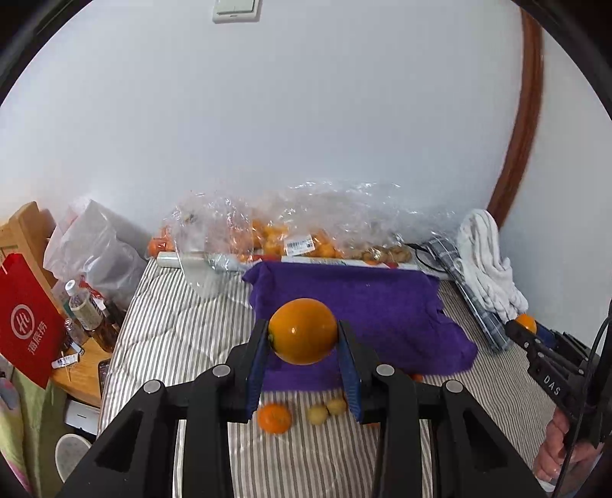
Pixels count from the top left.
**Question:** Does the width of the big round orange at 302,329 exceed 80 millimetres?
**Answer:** Nope

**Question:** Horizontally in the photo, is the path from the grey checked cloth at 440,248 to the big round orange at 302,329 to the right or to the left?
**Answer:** left

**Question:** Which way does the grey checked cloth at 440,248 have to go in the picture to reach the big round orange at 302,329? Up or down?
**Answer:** down

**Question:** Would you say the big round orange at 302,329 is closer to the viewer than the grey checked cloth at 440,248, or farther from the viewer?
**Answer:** closer

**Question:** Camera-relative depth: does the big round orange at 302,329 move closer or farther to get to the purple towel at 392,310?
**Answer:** farther

